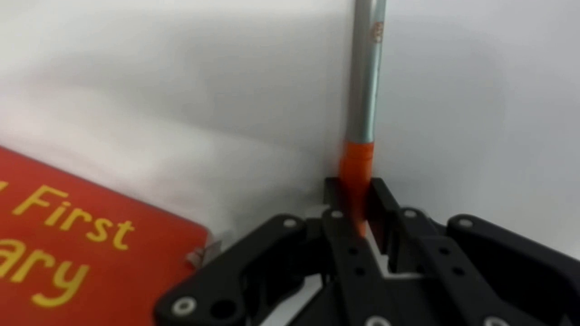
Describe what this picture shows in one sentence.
A black gripper is closed around a thin silver and orange stick-like object over a white surface, with part of a red item bearing yellow lettering at the lower left.
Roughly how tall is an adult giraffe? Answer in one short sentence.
An adult giraffe is usually about 4.5 to 5.5 metres tall.
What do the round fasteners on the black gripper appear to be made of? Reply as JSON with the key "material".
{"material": "metal"}
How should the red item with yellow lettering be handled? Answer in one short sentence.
Hold it gently by its edges so that it doesn't bend or tear.
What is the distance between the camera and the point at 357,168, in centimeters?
Approx. 16.0 cm
